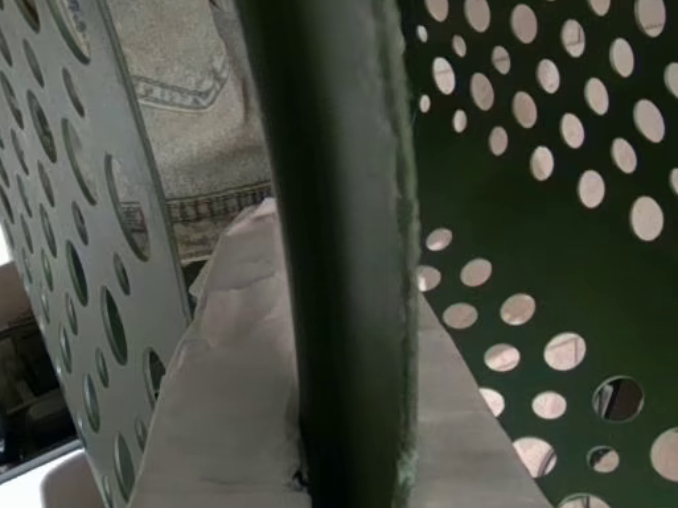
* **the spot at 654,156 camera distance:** 246 millimeters
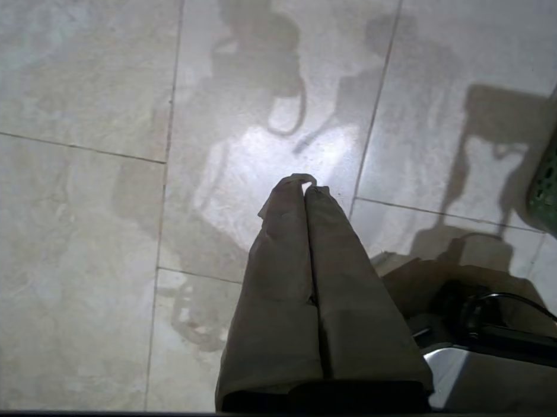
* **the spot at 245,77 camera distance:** 635 millimeters
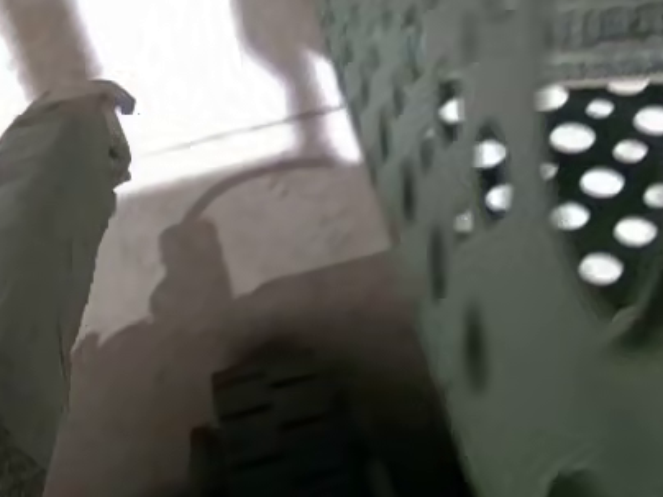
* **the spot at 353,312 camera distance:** 543 millimeters
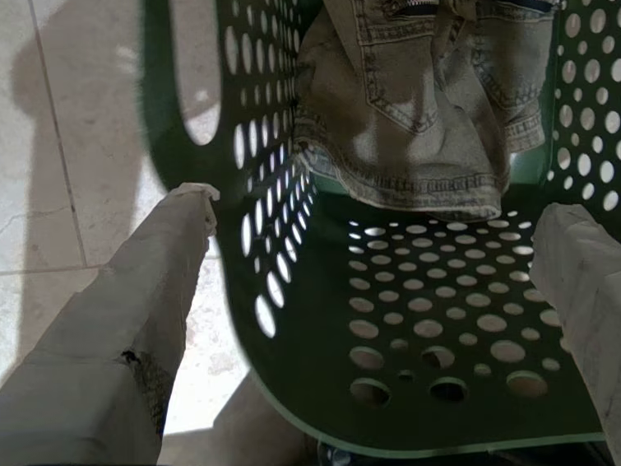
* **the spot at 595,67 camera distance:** 392 millimeters
